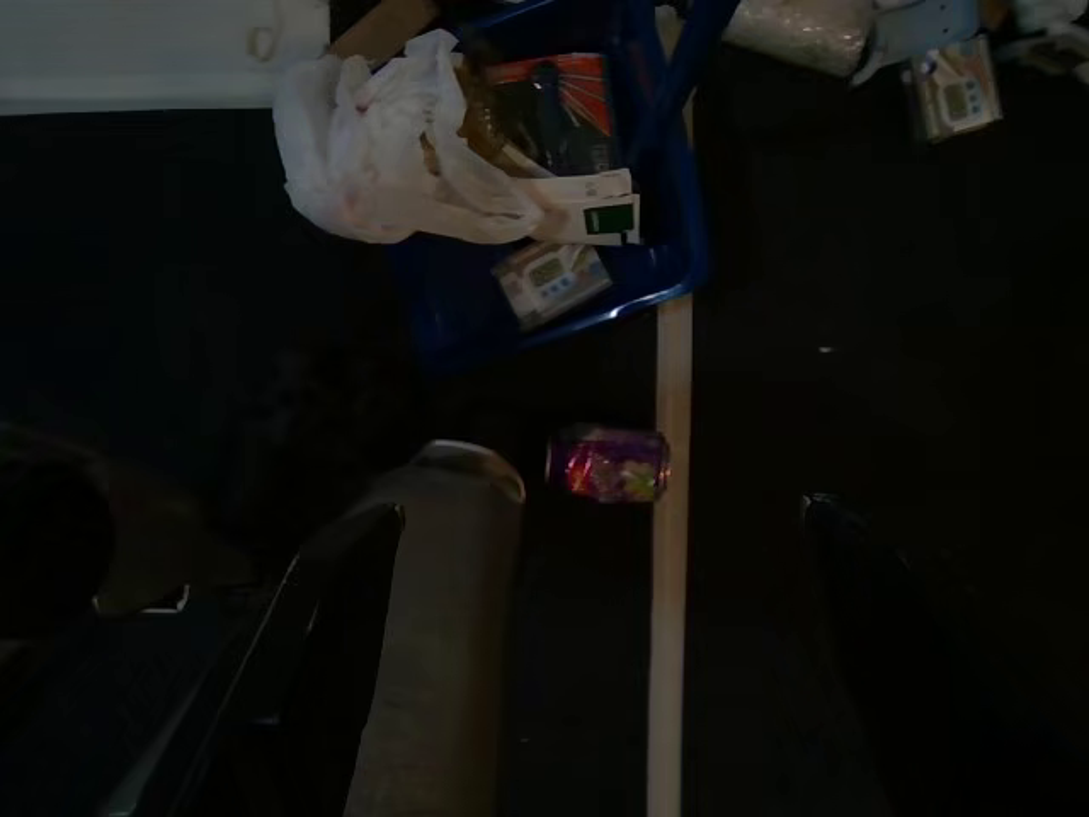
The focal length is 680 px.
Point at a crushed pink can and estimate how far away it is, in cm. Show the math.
Pixel: (610, 465)
Edge pixels: (546, 458), (668, 471)
Span in the image = √((668 − 546)² + (471 − 458)²) = 123 px
Actual span ≈ 10.6 cm
Depth = focal length × actual span / span in the image = 680 × 10.6 / 123 = 58.6 cm
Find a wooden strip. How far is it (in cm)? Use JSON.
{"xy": [671, 564], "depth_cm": 64.1}
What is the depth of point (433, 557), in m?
0.196
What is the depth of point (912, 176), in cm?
60.0
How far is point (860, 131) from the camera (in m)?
0.599
